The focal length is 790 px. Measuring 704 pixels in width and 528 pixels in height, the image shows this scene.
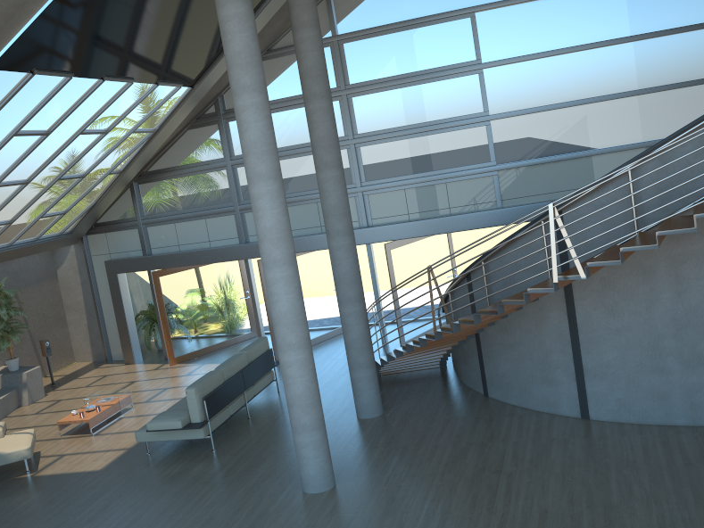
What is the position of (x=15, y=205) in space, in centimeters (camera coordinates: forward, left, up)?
(1318, 565, 98)

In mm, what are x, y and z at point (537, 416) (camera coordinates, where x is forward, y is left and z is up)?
(9962, -2321, -1914)

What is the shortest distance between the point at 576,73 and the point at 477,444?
7146 millimetres

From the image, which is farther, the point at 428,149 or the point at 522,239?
the point at 428,149

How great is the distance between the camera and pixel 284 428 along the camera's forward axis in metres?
11.1

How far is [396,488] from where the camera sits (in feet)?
28.0

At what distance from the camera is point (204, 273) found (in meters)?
16.8

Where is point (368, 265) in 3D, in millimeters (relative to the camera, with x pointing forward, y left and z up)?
(26401, -533, -44)

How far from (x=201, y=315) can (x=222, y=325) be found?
1.94 ft

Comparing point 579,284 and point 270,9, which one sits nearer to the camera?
point 579,284

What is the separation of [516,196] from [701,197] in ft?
18.7

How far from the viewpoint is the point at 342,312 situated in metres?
10.8

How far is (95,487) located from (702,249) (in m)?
7.74

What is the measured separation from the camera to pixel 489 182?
14000 millimetres

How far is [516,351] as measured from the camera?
33.6 feet

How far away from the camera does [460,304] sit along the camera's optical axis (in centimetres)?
1127

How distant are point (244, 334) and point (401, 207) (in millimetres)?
5169

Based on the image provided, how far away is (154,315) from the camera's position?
1782 cm

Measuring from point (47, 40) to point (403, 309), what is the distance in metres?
7.70

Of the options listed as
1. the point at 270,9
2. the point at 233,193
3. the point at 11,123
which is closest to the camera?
the point at 11,123

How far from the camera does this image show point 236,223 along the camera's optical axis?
1549cm

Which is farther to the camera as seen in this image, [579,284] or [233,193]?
[233,193]

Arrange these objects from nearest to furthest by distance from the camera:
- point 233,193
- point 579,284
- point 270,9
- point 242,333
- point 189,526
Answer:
point 189,526
point 579,284
point 270,9
point 233,193
point 242,333
